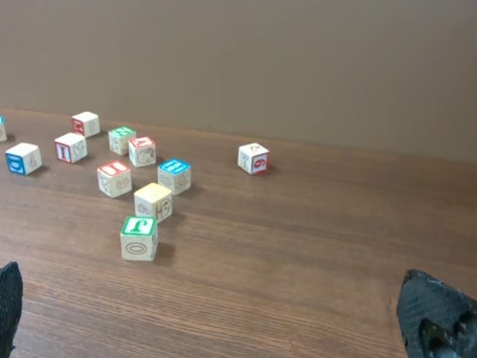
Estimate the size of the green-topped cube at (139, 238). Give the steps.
Physical span ≈ 3.9 cm
Edge pixels: (139, 217), (139, 259)
Span in pixels = 259 - 217 = 42 px
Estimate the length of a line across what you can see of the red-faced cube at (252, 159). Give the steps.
Physical span ≈ 4.0 cm
Edge pixels: (252, 174), (254, 144)
Span in pixels = √((254 - 252)² + (174 - 144)²) = 30 px
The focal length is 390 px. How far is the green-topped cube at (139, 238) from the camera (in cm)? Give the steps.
Distance = focal length × physical span / span in pixels = 390 × 3.9 / 42 = 36.2 cm
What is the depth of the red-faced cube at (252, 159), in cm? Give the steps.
Distance = focal length × physical span / span in pixels = 390 × 4.0 / 30 = 52.0 cm
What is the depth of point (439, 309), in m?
0.079
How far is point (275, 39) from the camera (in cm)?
56.8
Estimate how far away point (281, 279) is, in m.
0.350
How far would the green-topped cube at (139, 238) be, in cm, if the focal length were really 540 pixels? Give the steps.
Distance = focal length × physical span / span in pixels = 540 × 3.9 / 42 = 50.1 cm
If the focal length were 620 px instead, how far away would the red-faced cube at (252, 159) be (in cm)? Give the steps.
Distance = focal length × physical span / span in pixels = 620 × 4.0 / 30 = 82.7 cm
